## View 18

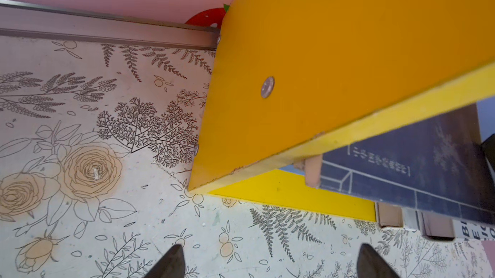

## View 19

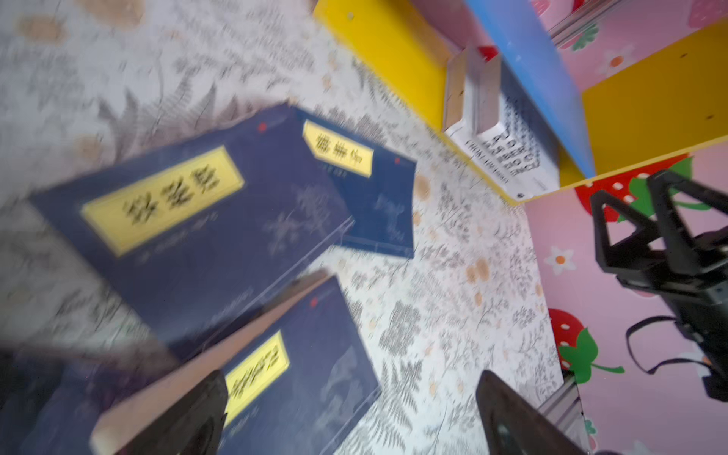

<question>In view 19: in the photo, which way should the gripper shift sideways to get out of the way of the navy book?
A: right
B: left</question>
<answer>A</answer>
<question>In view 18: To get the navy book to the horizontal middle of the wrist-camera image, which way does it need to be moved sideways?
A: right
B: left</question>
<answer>B</answer>
